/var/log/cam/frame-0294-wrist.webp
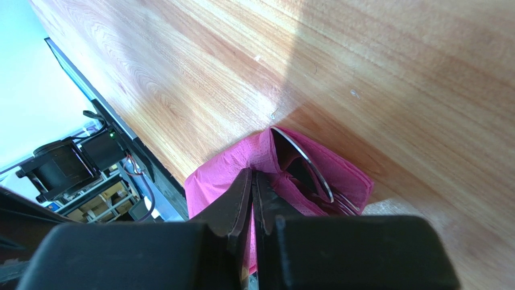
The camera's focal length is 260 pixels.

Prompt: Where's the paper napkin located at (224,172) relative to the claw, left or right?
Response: Should be left.

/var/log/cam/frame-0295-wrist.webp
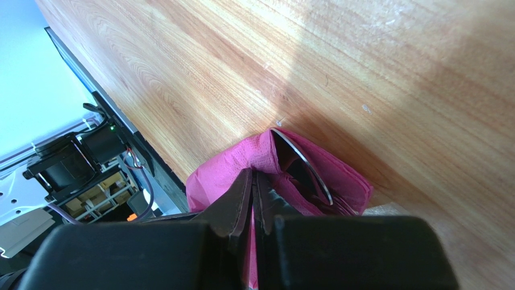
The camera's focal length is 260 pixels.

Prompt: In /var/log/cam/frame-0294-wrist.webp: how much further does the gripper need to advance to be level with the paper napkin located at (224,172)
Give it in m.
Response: 0.010 m along the approach axis.

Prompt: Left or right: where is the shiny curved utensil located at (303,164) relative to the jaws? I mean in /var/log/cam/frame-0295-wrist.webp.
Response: I'm going with right.

